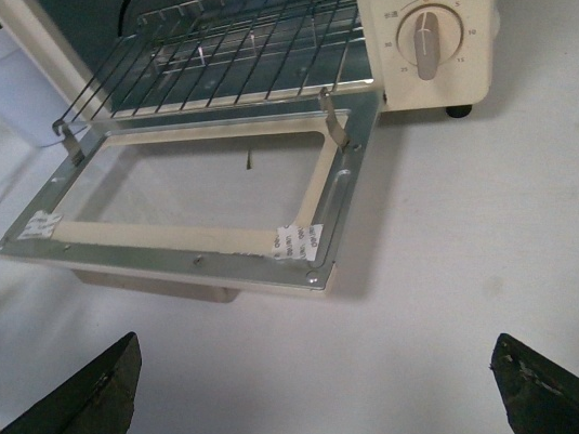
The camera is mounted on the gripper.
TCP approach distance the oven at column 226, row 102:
29.4 cm.
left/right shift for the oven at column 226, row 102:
4.7 cm left.
